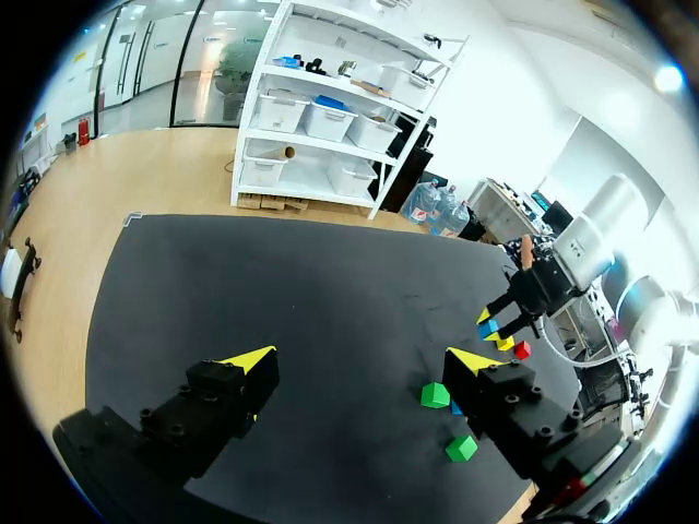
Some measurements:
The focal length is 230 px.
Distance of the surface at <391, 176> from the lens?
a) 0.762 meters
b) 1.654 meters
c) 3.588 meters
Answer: b
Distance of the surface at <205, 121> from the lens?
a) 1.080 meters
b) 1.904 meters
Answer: b
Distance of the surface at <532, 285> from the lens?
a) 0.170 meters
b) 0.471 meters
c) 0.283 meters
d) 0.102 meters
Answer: c
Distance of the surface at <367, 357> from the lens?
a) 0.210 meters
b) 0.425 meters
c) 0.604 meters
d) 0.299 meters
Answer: d
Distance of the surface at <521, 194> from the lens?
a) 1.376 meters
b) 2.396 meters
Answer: b
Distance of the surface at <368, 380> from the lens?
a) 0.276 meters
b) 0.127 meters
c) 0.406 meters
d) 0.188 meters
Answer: a
